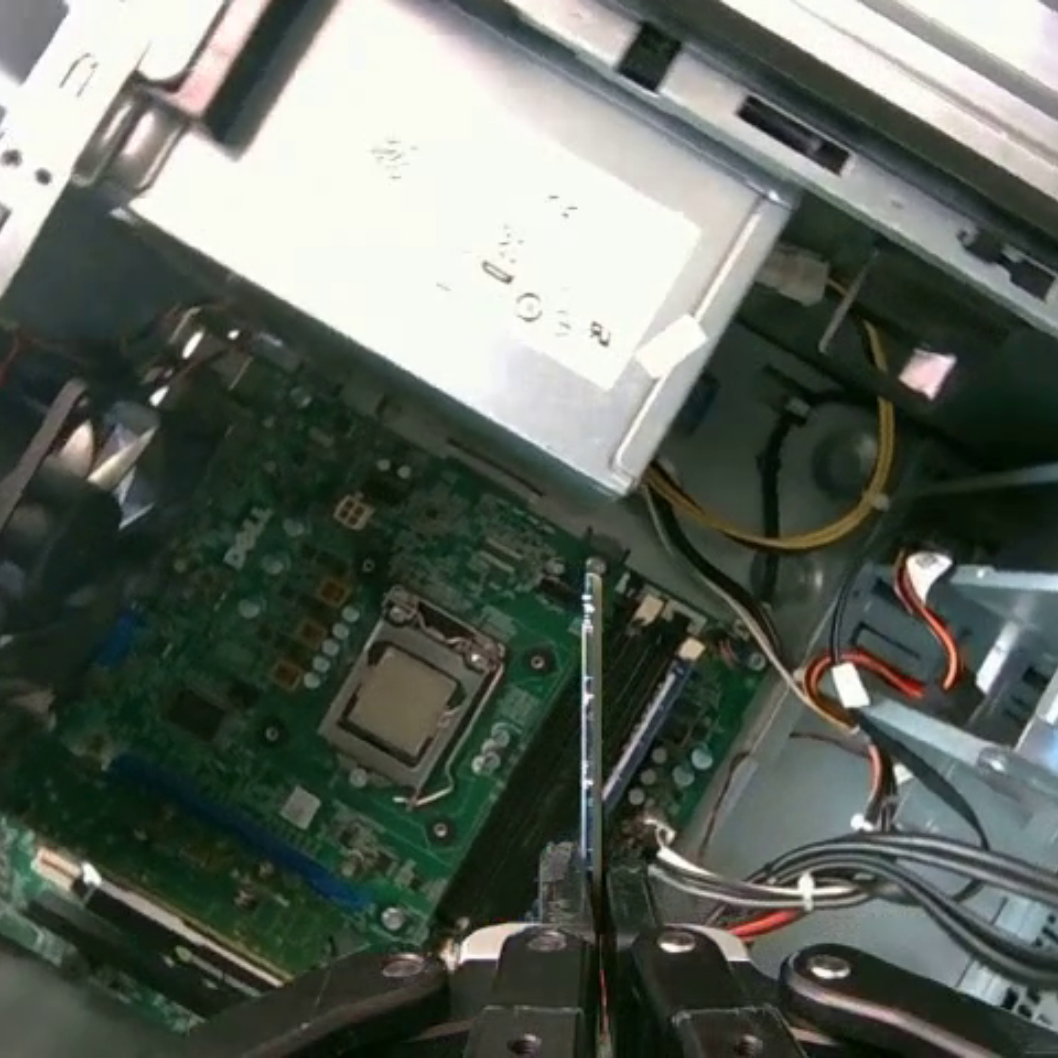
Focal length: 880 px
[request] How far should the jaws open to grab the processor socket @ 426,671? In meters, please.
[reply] 0.049 meters, roughly.
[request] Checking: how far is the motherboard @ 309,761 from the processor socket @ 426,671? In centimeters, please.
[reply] Somewhere around 5.8 centimeters.
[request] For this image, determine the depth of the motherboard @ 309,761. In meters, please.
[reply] Depth: 0.337 meters.
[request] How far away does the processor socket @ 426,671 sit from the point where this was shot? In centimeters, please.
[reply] Roughly 33.3 centimeters.
